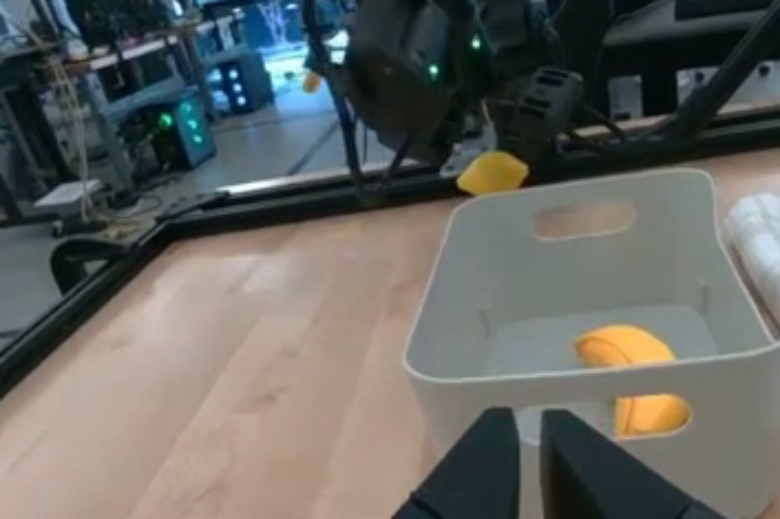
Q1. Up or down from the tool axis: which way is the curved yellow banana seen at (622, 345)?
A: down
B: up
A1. A

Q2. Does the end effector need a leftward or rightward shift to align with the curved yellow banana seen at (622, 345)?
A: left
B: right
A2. B

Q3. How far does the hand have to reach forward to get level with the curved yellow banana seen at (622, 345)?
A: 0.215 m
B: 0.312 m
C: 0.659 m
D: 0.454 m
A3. A

